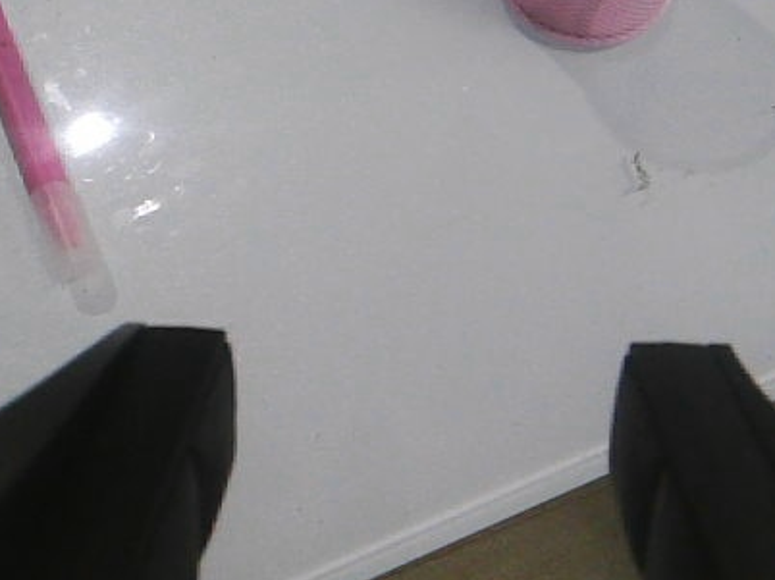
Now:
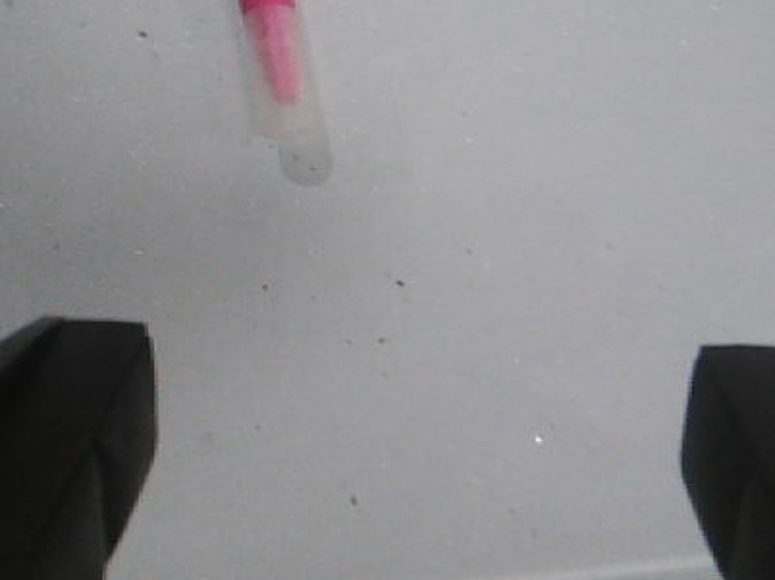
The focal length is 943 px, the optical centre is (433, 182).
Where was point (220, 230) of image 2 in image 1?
[31, 358]
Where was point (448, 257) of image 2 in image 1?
hidden
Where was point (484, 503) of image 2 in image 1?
[278, 515]
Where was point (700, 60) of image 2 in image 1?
[372, 162]
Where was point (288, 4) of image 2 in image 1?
[62, 181]
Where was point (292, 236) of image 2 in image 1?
hidden
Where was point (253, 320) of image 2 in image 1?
hidden
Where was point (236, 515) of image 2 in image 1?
out of view
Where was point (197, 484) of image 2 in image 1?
hidden
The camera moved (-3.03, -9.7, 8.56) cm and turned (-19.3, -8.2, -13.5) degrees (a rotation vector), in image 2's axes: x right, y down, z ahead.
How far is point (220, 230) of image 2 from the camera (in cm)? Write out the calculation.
Match in image 1: (31, 358)
Lens distortion: small
With the camera's turn undone = (31, 358) rotated by (19.3, 8.2, 13.5) degrees = (188, -41)
Shift in y = -41 - 230 = -271 px
Pixels from centre = -41 - 182 = -223 px
Depth = (focal length * move down - pixels from centre * move ahead) / shift = (943 * (-9.7) - (-223) * 8.56) / (-271) = (-9147.1 - (-1908.88)) / (-271) = -7238.22 / (-271) = 26.7 cm
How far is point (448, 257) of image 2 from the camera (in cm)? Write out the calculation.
Match in image 1: hidden, so can't triangulate
Estimated depth: about 26.6 cm
